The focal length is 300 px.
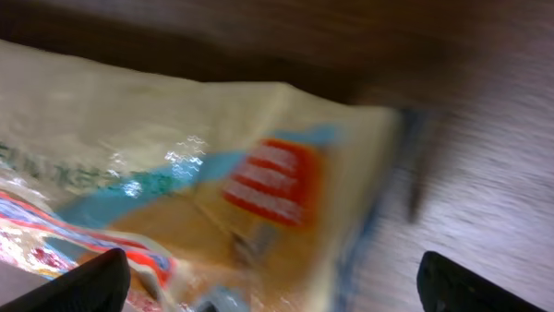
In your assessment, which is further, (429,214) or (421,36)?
(429,214)

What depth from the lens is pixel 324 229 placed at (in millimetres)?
86

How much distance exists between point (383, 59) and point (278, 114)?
0.032m

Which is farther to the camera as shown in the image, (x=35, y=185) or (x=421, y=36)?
(x=35, y=185)

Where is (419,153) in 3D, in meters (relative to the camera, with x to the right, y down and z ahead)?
(0.044, -0.001, 0.093)

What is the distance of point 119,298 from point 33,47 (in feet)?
0.314

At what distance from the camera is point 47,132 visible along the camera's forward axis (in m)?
0.097

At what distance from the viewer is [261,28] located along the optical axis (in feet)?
0.279

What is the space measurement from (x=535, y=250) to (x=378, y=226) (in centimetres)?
5.0

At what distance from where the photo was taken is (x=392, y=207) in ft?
0.348

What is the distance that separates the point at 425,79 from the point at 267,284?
0.073 metres

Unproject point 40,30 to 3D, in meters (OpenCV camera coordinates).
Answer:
(-0.084, -0.045, 0.104)

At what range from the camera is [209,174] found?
0.091 metres

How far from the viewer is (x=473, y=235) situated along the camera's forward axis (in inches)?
4.08

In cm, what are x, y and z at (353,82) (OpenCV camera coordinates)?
(2.2, -2.1, 8.7)

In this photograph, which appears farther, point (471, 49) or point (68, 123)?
point (68, 123)

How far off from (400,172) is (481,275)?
0.181ft

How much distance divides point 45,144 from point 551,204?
16.0cm

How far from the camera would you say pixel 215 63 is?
0.309ft

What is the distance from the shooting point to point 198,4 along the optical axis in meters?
0.086

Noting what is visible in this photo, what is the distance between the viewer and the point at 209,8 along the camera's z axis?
0.086 meters
